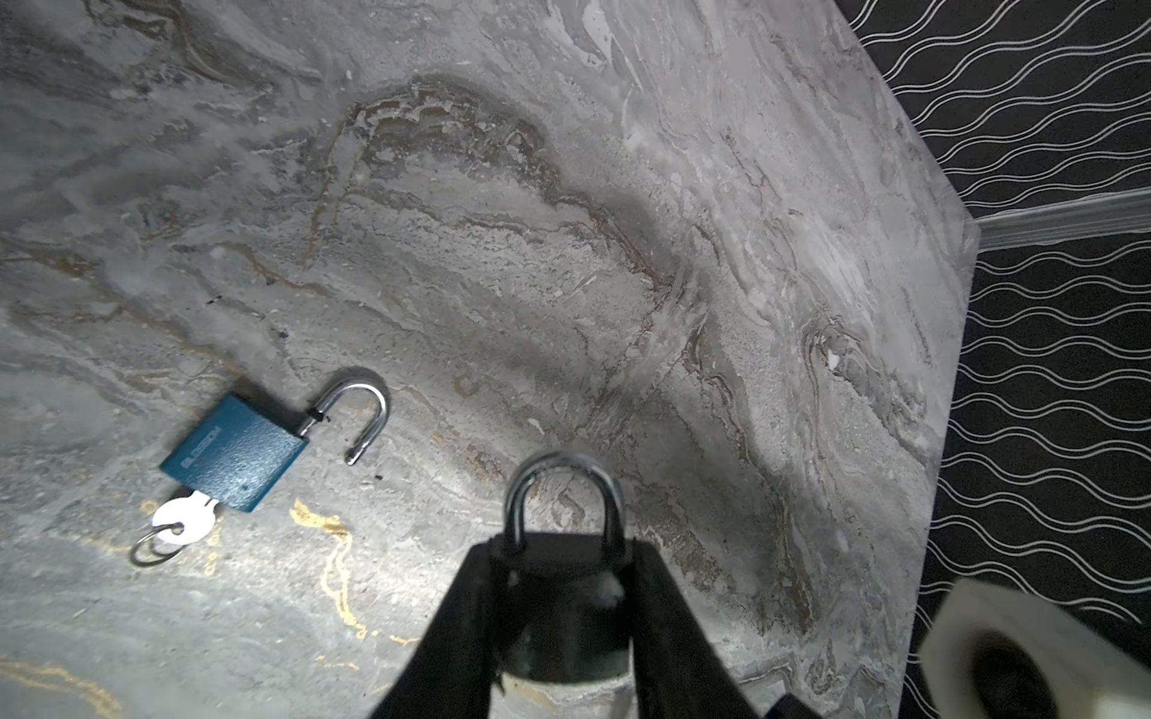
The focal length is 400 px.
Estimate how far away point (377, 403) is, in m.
0.205
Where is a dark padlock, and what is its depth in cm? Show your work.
Pixel: (557, 575)
Edge pixels: (493, 567), (628, 567)
Span in pixels = 628 - 493 = 135 px
Physical span: about 2.8 cm
Depth = focal length * physical span / span in pixels = 400 * 2.8 / 135 = 8.3 cm
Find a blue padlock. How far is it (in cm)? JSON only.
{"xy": [237, 453], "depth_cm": 16.8}
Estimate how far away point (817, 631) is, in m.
0.397
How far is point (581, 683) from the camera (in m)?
0.079
